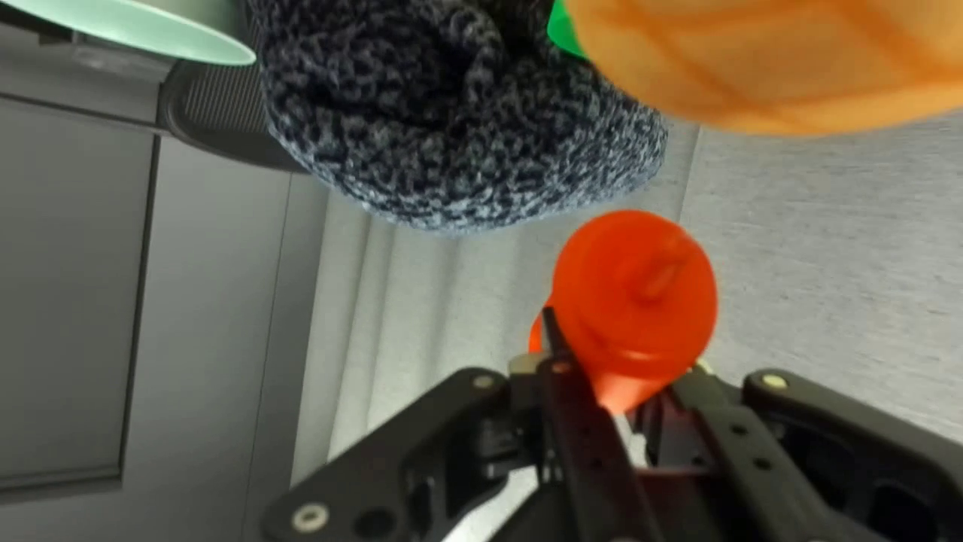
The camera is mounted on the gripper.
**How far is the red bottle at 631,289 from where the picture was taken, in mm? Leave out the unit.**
118

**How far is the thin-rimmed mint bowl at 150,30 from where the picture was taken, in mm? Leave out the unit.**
440

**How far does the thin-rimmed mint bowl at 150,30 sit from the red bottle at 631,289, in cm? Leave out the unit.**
48.1

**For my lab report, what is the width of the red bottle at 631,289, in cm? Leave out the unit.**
3.5

